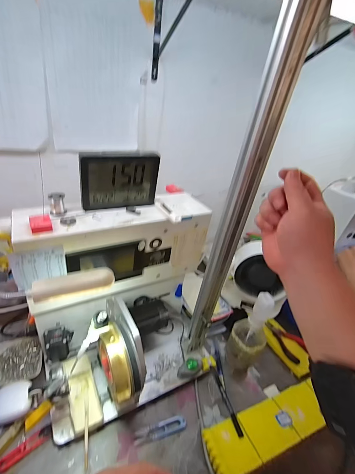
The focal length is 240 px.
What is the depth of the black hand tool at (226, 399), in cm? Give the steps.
Edges: (211, 366), (241, 437)
Real size across the line of sight ≈ 15.3 cm
Size in the image = √((241 - 211)² + (437 - 366)²) = 77 px
Distance = focal length · real size / size in the image = 240 · 15.3 / 77 = 47.7 cm
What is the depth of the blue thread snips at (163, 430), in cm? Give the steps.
Edges: (134, 440), (186, 421)
Real size across the line of sight ≈ 10.5 cm
Size in the image = √((186 - 134)² + (440 - 421)²) = 55 px
Distance = focal length · real size / size in the image = 240 · 10.5 / 55 = 45.8 cm
